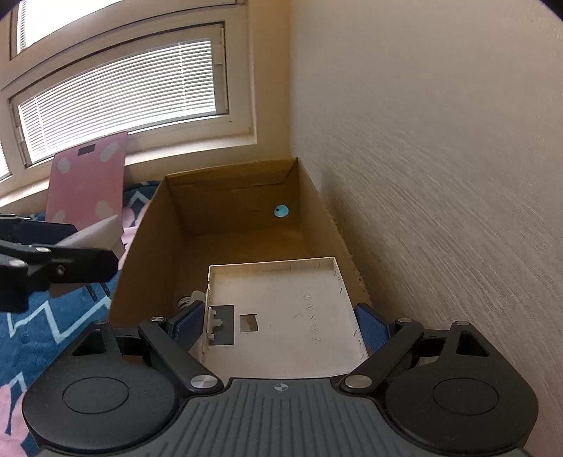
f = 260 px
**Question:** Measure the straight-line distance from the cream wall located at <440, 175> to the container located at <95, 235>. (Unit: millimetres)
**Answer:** Best guess: 231 mm.

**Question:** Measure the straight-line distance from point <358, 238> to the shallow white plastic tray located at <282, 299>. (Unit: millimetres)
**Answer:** Best guess: 200 mm.

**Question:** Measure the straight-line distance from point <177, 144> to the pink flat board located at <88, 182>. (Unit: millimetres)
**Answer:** Best guess: 251 mm.

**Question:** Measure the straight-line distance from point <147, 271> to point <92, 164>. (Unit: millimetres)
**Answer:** Best guess: 447 mm.

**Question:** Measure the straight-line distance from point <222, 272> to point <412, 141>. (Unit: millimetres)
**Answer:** Best guess: 176 mm.

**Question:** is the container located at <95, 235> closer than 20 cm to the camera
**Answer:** yes

